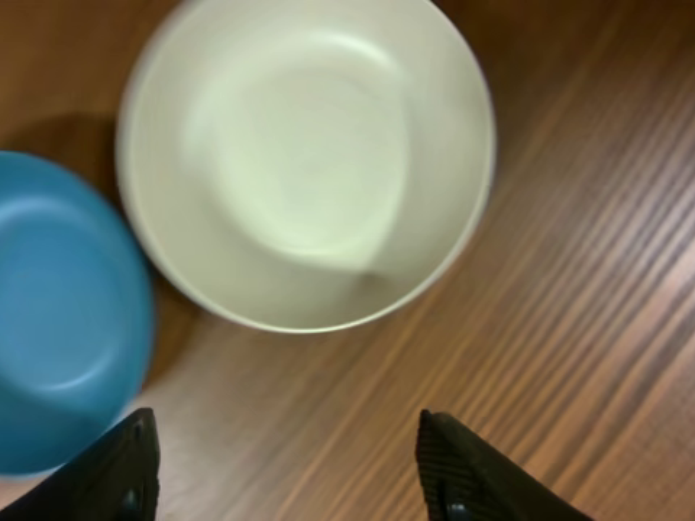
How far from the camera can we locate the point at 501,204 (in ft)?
0.976

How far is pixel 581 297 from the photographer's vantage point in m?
0.298

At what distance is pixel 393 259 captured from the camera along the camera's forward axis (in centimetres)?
29.1

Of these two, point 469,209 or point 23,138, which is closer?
point 469,209

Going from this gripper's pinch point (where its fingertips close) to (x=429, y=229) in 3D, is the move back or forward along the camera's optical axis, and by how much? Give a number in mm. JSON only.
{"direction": "forward", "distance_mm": 186}

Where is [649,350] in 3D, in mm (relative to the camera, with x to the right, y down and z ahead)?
(178, 54, 297)

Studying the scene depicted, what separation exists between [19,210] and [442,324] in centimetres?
29.4

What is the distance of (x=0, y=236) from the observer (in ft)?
1.002

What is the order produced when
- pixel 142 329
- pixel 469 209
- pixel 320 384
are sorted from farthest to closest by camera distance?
1. pixel 320 384
2. pixel 142 329
3. pixel 469 209

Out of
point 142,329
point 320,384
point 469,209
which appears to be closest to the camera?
point 469,209

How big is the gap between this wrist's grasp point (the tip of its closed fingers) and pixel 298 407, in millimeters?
221

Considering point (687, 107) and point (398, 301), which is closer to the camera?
point (398, 301)

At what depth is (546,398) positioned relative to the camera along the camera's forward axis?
300 mm

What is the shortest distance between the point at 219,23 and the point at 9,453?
30.2 cm

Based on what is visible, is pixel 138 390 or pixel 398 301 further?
pixel 138 390

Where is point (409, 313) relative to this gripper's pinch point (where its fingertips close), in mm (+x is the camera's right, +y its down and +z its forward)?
(48, -1, 207)

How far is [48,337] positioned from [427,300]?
262mm

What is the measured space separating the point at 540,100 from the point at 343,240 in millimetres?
146

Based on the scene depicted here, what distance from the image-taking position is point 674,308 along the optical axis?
0.971ft

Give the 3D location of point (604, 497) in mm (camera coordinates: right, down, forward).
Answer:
(155, 144, 301)

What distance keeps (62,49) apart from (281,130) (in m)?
0.168

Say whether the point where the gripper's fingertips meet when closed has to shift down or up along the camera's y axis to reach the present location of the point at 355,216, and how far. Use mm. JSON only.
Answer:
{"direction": "up", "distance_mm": 62}

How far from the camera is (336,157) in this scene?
29.8 cm

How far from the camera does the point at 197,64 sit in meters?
0.271

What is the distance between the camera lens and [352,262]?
0.979 feet

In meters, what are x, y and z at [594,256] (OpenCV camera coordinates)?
(0.147, -0.002, 0.297)
